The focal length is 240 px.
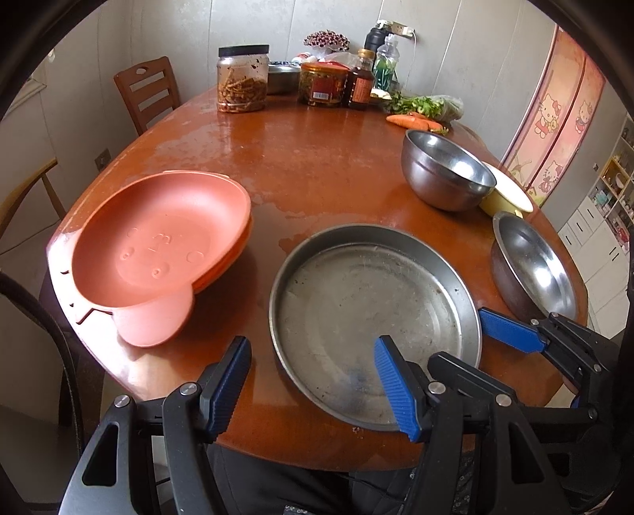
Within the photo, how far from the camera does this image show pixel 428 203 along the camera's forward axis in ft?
0.774

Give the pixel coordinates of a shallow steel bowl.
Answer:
(534, 265)

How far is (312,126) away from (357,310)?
0.324m

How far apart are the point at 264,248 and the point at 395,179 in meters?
0.189

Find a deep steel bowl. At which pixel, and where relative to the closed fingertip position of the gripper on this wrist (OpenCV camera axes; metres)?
(443, 174), offset (0.120, -0.129, 0.057)

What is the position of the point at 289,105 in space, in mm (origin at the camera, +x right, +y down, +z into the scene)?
(-52, -350, 406)

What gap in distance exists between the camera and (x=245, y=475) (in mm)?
231

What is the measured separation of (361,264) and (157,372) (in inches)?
5.96

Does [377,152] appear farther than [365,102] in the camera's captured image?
No

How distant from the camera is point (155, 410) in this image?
0.065 metres

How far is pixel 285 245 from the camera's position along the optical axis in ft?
0.596

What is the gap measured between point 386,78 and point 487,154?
1.214 feet

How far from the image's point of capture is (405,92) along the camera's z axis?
787 millimetres

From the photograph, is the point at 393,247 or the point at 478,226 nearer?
the point at 393,247

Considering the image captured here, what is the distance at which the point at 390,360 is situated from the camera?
96 mm

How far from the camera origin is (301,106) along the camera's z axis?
0.407 meters

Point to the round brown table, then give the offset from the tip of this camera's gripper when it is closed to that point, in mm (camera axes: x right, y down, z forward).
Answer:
[317,166], offset (3, -159, 126)

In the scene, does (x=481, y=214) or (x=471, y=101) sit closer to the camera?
(x=481, y=214)

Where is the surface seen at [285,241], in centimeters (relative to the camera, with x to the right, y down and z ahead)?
(-2.2, -2.7, 18.5)

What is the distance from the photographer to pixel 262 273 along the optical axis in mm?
165

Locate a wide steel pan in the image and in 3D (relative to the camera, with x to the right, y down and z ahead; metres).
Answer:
(372, 312), at (0.037, 0.023, 0.152)
